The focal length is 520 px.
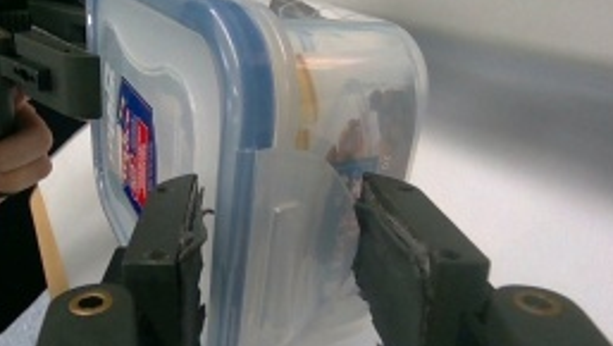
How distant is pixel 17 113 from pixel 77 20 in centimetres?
6.8

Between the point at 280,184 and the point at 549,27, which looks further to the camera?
the point at 549,27

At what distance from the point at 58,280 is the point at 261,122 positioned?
330 mm

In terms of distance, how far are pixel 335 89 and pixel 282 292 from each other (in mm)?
41

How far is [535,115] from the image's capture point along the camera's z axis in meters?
0.241

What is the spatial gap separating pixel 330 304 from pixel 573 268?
11.3cm

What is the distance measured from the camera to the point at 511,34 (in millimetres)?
257

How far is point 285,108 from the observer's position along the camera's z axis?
0.086 m

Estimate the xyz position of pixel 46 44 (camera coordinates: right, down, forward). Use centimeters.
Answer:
(-9.4, -4.7, 17.8)

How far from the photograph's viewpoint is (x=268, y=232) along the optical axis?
0.302 feet

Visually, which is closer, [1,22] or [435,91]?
[1,22]

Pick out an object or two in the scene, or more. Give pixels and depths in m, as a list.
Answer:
- container [232,118]: 0.085 m

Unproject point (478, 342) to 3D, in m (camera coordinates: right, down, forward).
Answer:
(0.023, 0.023, 0.075)

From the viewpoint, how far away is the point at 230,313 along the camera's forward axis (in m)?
0.094

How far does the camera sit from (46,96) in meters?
0.184

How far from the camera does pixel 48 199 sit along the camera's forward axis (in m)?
0.440

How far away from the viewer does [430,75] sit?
292 mm

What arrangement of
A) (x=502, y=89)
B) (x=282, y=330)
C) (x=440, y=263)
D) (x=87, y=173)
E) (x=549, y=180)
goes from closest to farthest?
(x=440, y=263) < (x=282, y=330) < (x=549, y=180) < (x=502, y=89) < (x=87, y=173)
